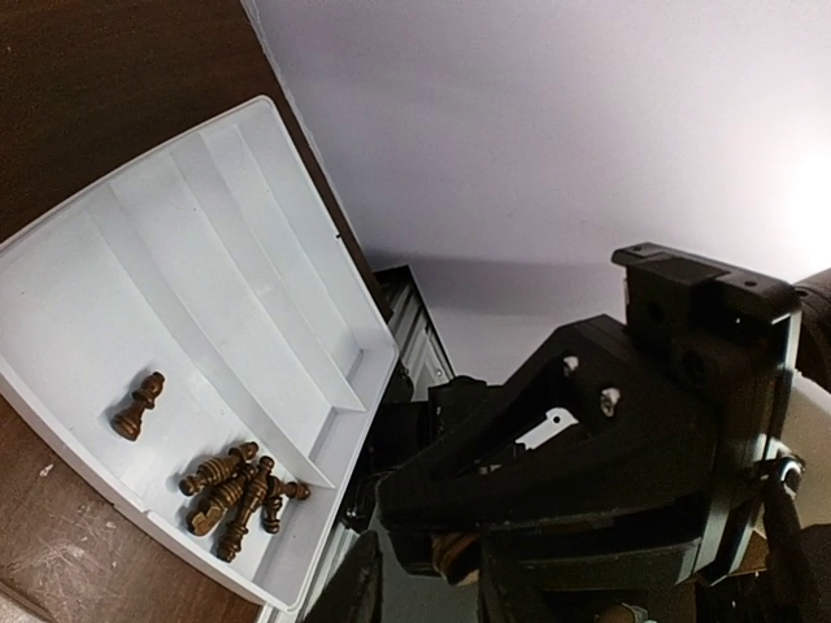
The lateral shift required before the jaws line up with the white tray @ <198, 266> is 15.7 cm to the left.
In the gripper's forward direction, the gap from the tips to the pawn @ <125, 422> measures 8.5 cm.
The forward offset of the white tray from the gripper's fingertips along the gripper's pointing direction is 19.3 cm.
To line up with the pawn @ <125, 422>, the gripper must shift left.
